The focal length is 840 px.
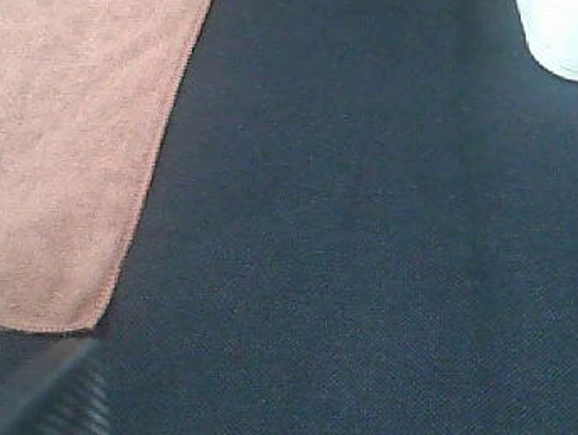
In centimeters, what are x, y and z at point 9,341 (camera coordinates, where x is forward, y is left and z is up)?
(38.8, 12.1, -5.4)

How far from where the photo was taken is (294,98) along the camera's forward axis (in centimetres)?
46.3

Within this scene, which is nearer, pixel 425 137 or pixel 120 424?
pixel 120 424

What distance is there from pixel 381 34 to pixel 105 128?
0.543 ft

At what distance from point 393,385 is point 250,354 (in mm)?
64

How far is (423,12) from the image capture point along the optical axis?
1.634 ft

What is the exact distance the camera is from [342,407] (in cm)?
35.9

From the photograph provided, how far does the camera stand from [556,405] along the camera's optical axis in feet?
1.15

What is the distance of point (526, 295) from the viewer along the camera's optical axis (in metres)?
0.38

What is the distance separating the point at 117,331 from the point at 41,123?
137mm

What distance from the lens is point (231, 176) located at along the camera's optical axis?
434mm

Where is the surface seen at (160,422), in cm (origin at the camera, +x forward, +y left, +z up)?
(36.1, 5.2, -8.4)

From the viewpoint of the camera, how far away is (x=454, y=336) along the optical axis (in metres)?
0.37

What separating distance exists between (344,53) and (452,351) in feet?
0.64

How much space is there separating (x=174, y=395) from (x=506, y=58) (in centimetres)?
26.1

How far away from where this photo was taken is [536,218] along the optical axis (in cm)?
40.6

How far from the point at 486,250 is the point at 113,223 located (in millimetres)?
181

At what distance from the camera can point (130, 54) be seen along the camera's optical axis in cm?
49.0

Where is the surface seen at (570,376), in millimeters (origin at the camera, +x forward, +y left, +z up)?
(357, -121, -69)
